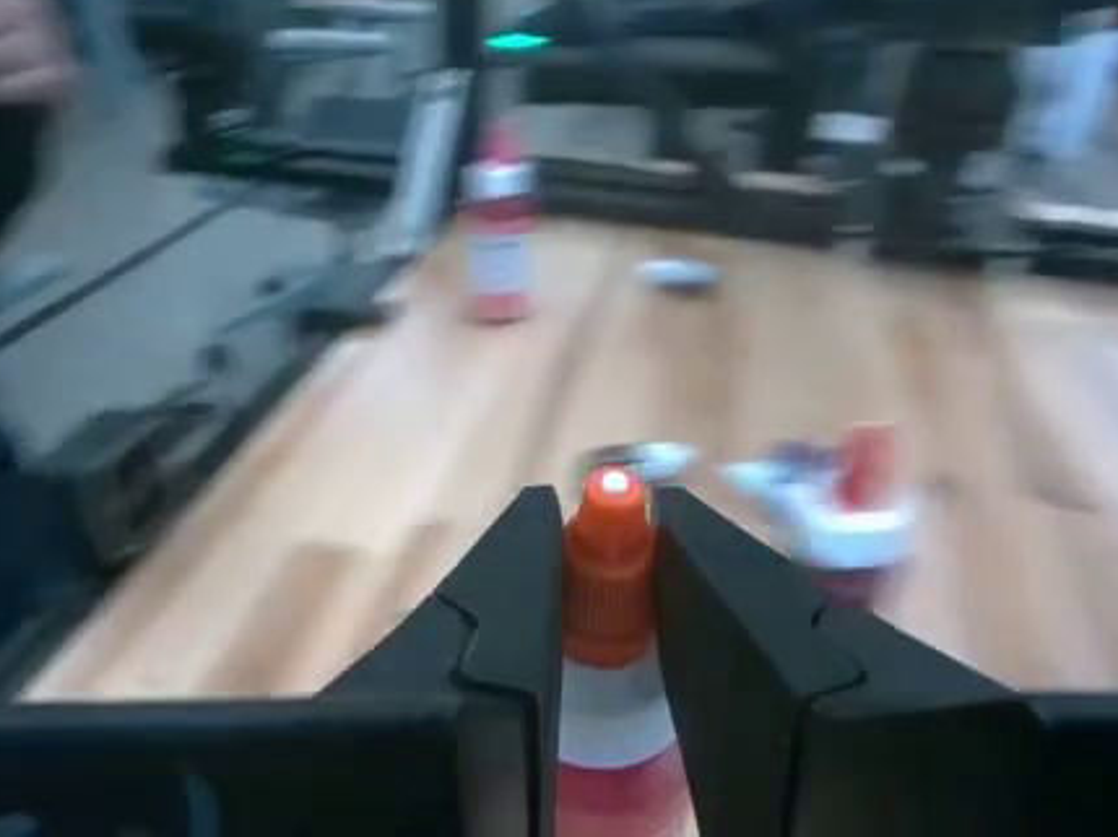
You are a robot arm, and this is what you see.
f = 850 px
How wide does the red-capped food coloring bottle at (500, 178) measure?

4.1 cm

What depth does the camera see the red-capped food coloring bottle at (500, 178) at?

48.1 cm

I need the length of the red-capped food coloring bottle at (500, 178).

11.8 cm

